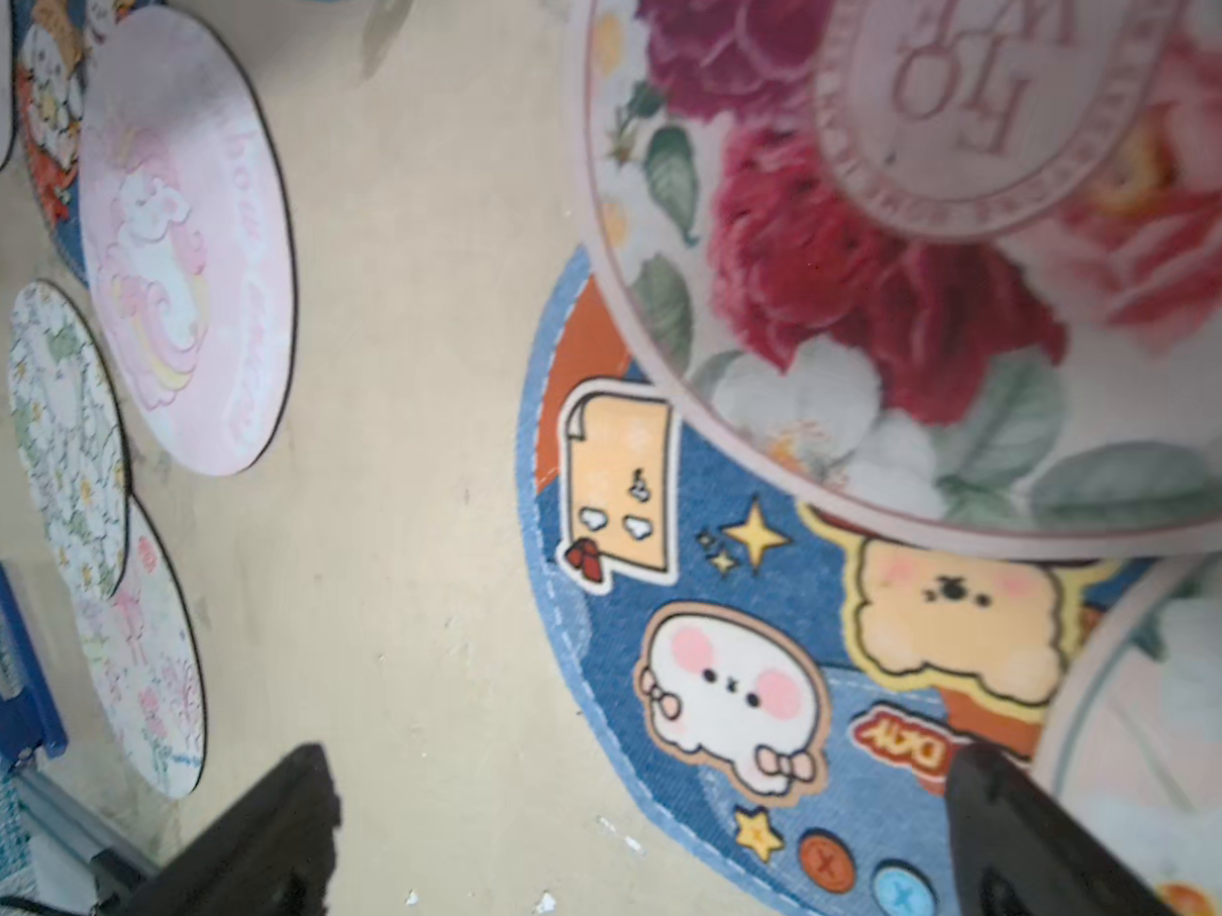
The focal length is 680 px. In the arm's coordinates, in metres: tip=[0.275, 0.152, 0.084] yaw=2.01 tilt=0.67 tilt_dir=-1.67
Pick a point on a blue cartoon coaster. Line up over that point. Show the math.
Blue cartoon coaster: at (734, 667)
Going straight down, the gripper lands at: (822, 609)
Offset right in the image: about -0.021 m
Offset up in the image: about -0.019 m
Image right, in the arm's axes = (cos(yaw), sin(yaw)) = (cos(2.01), sin(2.01)) = (-0.425, 0.905)
Image up, in the arm's axes = (-sin(yaw), cos(yaw)) = (-0.905, -0.425)
Move = offset right * image right + offset up * image up = -0.021 * (-0.425, 0.905) + (-0.019) * (-0.905, -0.425) = (0.026, -0.011) m
Goal = tip + move = (0.275, 0.152) + (0.026, -0.011) = (0.301, 0.141) m
Distance to move = sqrt(0.026^2 + (-0.011)^2) = 0.028 m
Lined up to begin with (within 0.02 m)? 0.028 >= 0.02, so no
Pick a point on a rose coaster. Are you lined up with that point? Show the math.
Rose coaster: at (1049, 151)
Going straight down, the gripper lands at: (822, 609)
Offset right in the image: about 0.037 m
Offset up in the image: about 0.089 m
Image right, in the arm's axes = (cos(yaw), sin(yaw)) = (cos(2.01), sin(2.01)) = (-0.425, 0.905)
Image up, in the arm's axes = (-sin(yaw), cos(yaw)) = (-0.905, -0.425)
Move = offset right * image right + offset up * image up = 0.037 * (-0.425, 0.905) + 0.089 * (-0.905, -0.425) = (-0.096, -0.004) m
Goal = tip + move = (0.275, 0.152) + (-0.096, -0.004) = (0.179, 0.148) m
Distance to move = sqrt((-0.096)^2 + (-0.004)^2) = 0.096 m
Lined up (within 0.02 m)? 0.096 >= 0.02, so no
